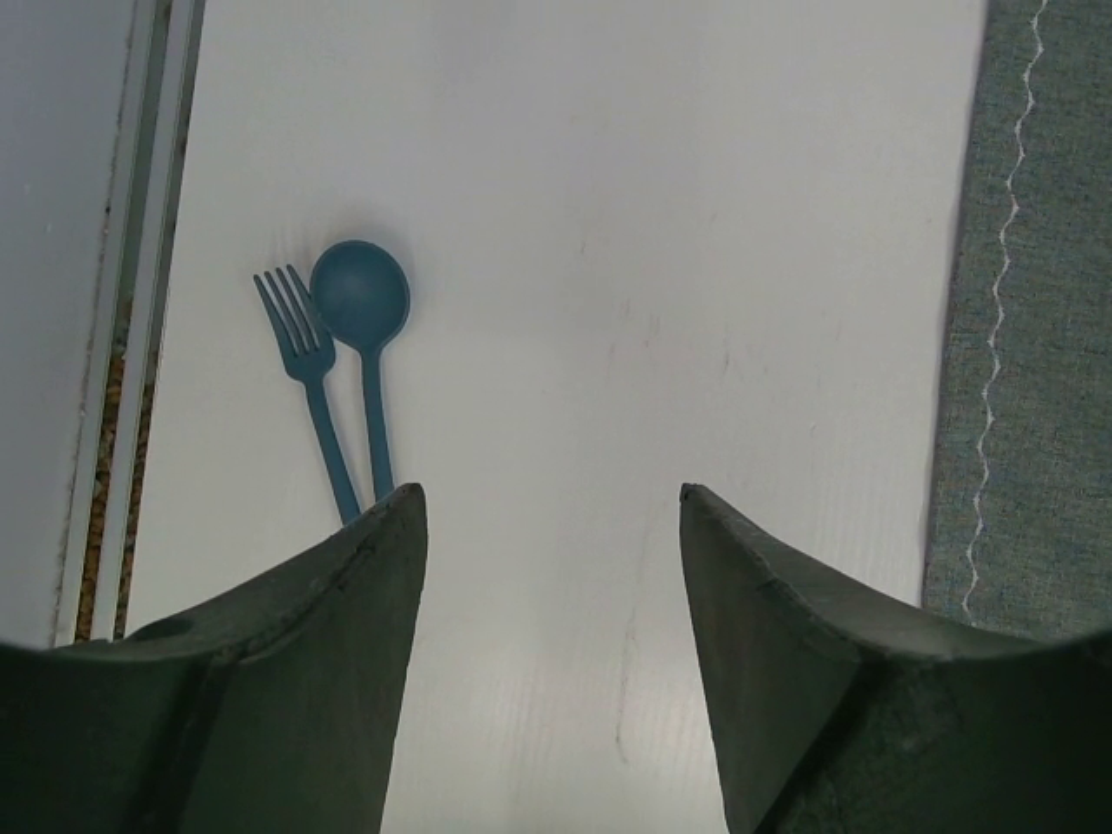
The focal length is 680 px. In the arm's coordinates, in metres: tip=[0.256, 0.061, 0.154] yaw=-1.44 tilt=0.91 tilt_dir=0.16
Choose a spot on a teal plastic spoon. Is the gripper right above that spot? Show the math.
Teal plastic spoon: at (357, 285)
Where the gripper would land: (571, 473)
Offset right in the image ~ -0.087 m
Offset up in the image ~ 0.079 m
Image right, in the arm's axes = (cos(yaw), sin(yaw)) = (cos(-1.44), sin(-1.44)) = (0.130, -0.991)
Image up, in the arm's axes = (-sin(yaw), cos(yaw)) = (0.991, 0.130)
Move = offset right * image right + offset up * image up = -0.087 * (0.130, -0.991) + 0.079 * (0.991, 0.130) = (0.067, 0.096) m
Goal = tip + move = (0.256, 0.061) + (0.067, 0.096) = (0.323, 0.157) m
Distance to move = sqrt(0.067**2 + 0.096**2) = 0.117 m
Lined up (within 0.02 m)? 0.117 >= 0.02, so no
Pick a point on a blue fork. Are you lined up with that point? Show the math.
Blue fork: at (306, 348)
Where the gripper would land: (571, 473)
Offset right in the image ~ -0.115 m
Offset up in the image ~ 0.055 m
Image right, in the arm's axes = (cos(yaw), sin(yaw)) = (cos(-1.44), sin(-1.44)) = (0.130, -0.991)
Image up, in the arm's axes = (-sin(yaw), cos(yaw)) = (0.991, 0.130)
Move = offset right * image right + offset up * image up = -0.115 * (0.130, -0.991) + 0.055 * (0.991, 0.130) = (0.040, 0.121) m
Goal = tip + move = (0.256, 0.061) + (0.040, 0.121) = (0.296, 0.182) m
Distance to move = sqrt(0.040**2 + 0.121**2) = 0.127 m
Lined up (within 0.02 m)? 0.127 >= 0.02, so no
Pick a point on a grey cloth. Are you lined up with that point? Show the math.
Grey cloth: at (1039, 551)
Where the gripper would land: (571, 473)
Offset right in the image ~ 0.201 m
Offset up in the image ~ -0.036 m
Image right, in the arm's axes = (cos(yaw), sin(yaw)) = (cos(-1.44), sin(-1.44)) = (0.130, -0.991)
Image up, in the arm's axes = (-sin(yaw), cos(yaw)) = (0.991, 0.130)
Move = offset right * image right + offset up * image up = 0.201 * (0.130, -0.991) + (-0.036) * (0.991, 0.130) = (-0.010, -0.204) m
Goal = tip + move = (0.256, 0.061) + (-0.010, -0.204) = (0.246, -0.143) m
Distance to move = sqrt((-0.010)**2 + (-0.204)**2) = 0.204 m
Lined up (within 0.02 m)? 0.204 >= 0.02, so no
